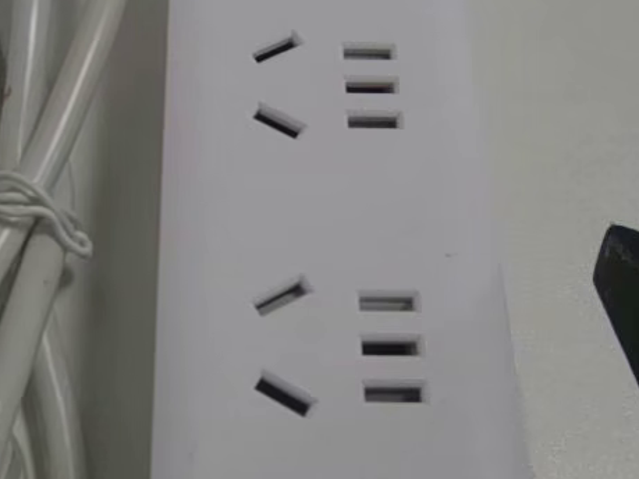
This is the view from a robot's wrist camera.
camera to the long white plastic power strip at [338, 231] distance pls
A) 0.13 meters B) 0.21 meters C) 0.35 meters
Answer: A
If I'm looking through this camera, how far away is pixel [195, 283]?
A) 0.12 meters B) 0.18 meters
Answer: A
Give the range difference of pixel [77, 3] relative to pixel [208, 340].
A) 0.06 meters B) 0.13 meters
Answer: A
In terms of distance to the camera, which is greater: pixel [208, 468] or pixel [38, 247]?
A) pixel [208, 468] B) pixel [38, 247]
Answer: B
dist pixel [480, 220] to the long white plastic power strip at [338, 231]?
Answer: 0.02 meters
